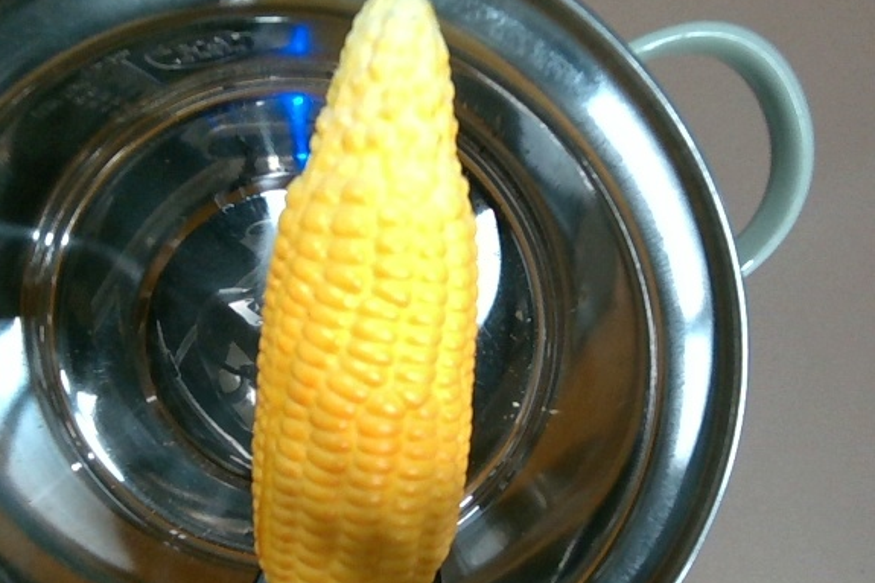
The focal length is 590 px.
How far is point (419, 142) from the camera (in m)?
0.095
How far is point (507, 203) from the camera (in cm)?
20.5
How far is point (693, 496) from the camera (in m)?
0.165
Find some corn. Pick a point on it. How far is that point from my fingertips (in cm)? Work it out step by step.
Where the fingertips would meet: at (352, 577), depth ~ 16.4 cm
Corn: at (365, 359), depth ~ 10.1 cm
Ahead = object depth - fingertip depth = 10.1 - 16.4 = -6.3 cm
Right of the fingertips ~ 0.6 cm
Down from the fingertips ~ -6.0 cm
Total distance = sqrt(ahead**2 + right**2 + down**2) = sqrt((-6.3)**2 + 0.6**2 + (-6.0)**2) = 8.7 cm
